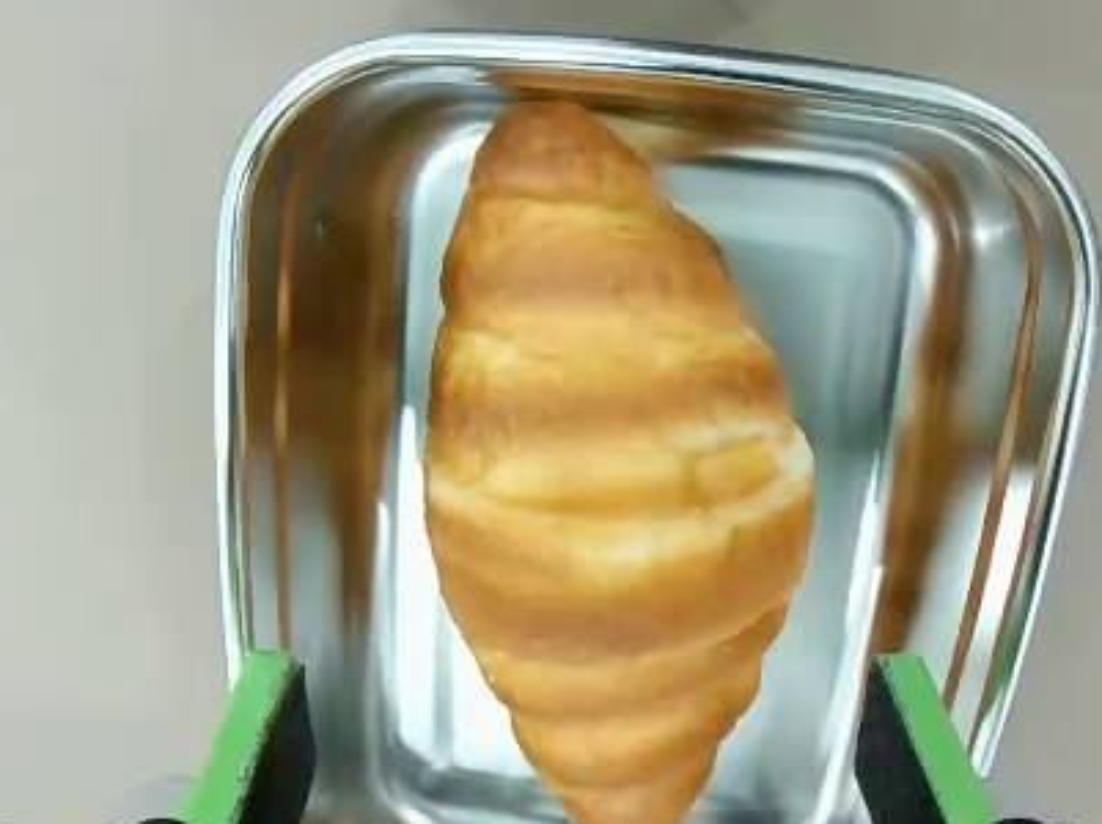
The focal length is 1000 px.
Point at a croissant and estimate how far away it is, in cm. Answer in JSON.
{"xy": [614, 468], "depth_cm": 15.6}
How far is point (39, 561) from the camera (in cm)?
22.3
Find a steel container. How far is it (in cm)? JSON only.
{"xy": [278, 490], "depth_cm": 16.1}
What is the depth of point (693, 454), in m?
0.157
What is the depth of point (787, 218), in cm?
18.1
